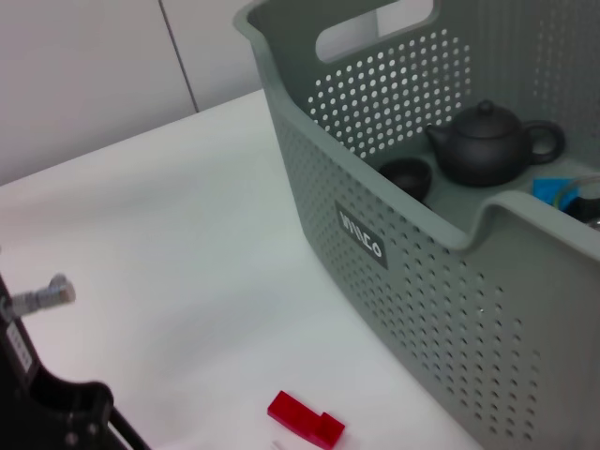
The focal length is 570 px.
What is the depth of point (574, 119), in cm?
48.8
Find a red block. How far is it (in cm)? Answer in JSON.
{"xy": [322, 430], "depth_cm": 34.5}
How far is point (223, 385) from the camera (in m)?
0.395
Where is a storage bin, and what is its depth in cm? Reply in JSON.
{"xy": [478, 286], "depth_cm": 23.9}
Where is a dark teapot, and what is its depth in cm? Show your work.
Position in the image: (484, 149)
Opposite edges: (440, 166), (540, 121)
Size in pixels = √((540 - 440)² + (166 - 121)²) = 110 px
True size ≈ 9.4 cm
Distance = focal length · true size / size in pixels = 570 · 9.4 / 110 = 48.7 cm
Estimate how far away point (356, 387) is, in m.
0.373
